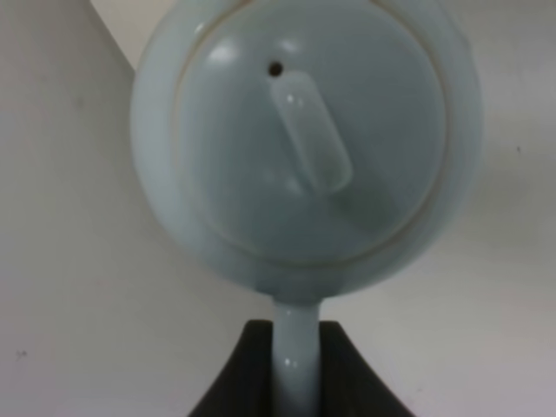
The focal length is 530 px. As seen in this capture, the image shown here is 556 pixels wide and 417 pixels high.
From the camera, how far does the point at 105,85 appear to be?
308 mm

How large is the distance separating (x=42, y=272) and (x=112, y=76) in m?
0.116

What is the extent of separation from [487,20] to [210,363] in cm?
24.7

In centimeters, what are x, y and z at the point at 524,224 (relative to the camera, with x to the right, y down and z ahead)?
(8.7, 0.4, 19.3)

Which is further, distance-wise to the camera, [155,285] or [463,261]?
[155,285]

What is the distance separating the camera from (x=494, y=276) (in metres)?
0.211

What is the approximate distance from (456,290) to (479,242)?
0.093ft

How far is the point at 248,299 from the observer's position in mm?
337

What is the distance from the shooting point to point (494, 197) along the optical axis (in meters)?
0.194

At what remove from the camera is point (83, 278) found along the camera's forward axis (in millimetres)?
305

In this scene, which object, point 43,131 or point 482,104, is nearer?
point 482,104

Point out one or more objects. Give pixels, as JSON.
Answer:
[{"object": "blue porcelain teapot", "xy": [304, 148]}]

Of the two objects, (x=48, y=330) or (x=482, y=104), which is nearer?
(x=482, y=104)

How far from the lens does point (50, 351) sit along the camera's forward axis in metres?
0.291

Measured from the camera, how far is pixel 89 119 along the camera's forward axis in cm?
31.8

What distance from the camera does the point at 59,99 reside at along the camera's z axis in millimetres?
313

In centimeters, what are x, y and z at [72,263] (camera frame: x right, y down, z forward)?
(-12.0, 2.9, 30.3)

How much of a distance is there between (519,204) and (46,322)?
24.6 centimetres
